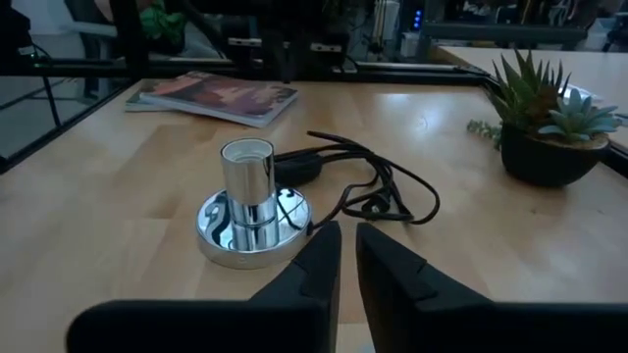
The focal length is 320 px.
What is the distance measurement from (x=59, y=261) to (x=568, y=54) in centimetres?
135.4

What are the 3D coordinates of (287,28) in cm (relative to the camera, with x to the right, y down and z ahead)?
(-4.1, -21.6, 46.0)

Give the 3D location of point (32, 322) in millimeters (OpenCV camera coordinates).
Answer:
(-187, 95, 209)

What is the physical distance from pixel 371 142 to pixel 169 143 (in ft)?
0.87

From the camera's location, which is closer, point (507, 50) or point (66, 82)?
point (66, 82)

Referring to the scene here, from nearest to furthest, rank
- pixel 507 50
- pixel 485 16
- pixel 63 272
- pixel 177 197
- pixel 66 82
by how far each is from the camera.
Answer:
pixel 63 272, pixel 177 197, pixel 66 82, pixel 507 50, pixel 485 16

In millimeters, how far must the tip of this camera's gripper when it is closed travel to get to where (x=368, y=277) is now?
21

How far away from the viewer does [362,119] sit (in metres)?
0.50

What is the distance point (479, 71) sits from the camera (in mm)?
706

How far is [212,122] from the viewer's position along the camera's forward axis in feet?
1.54

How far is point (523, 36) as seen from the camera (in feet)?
7.35

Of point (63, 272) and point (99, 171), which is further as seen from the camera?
point (99, 171)

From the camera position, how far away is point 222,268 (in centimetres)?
24.9

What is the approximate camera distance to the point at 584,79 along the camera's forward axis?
750 millimetres

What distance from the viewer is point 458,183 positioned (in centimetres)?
35.9

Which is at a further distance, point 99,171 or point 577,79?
point 577,79

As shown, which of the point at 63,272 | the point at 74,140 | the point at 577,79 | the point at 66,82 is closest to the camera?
the point at 63,272

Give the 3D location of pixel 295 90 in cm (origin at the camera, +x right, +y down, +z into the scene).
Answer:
(-3.7, -15.7, 57.1)

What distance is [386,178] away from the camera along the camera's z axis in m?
0.34

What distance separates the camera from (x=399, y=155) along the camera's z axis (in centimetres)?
40.9

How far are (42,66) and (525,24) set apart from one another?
2.85 m

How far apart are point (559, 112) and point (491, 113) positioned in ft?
0.82

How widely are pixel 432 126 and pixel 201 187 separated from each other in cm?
34.6

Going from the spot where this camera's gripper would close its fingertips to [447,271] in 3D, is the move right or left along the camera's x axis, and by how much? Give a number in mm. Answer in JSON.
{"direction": "right", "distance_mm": 95}

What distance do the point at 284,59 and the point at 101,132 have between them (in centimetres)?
26.8

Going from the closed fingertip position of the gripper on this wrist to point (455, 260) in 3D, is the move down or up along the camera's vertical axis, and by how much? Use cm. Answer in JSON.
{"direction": "down", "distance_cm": 5.0}

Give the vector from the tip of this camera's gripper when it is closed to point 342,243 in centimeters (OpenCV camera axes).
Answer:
(1.2, 3.8, 16.7)
